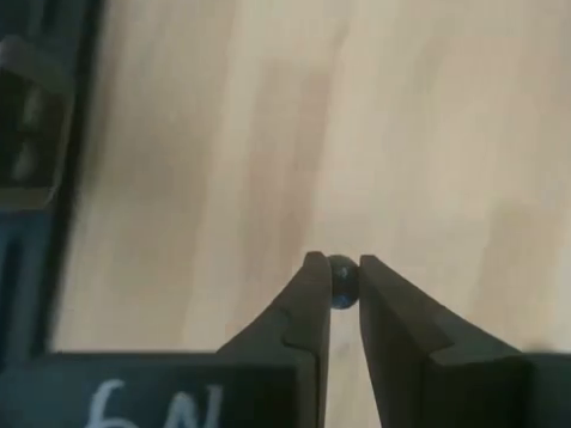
Q1. Give the depth of pixel (x=68, y=252) relative to the camera. Use millimetres. Tell me briefly.
A1. Approximately 165 mm.

Q2. Give the depth of pixel (x=161, y=108) relative to the camera. Use millimetres. Tell me briefly.
A2. Approximately 165 mm.

Q3. Give the depth of pixel (x=533, y=310) relative to the camera. Use millimetres. Tell me briefly.
A3. Approximately 200 mm.

Q4. Give the depth of pixel (x=223, y=107) relative to the camera. Use millimetres. Tell me briefly.
A4. Approximately 168 mm.

Q5. Give the depth of pixel (x=137, y=252) relative to the camera. Use millimetres. Tell me briefly.
A5. Approximately 168 mm.

Q6. Give the depth of pixel (x=104, y=255) relative to the camera. Use millimetres. Tell me briefly.
A6. Approximately 166 mm.

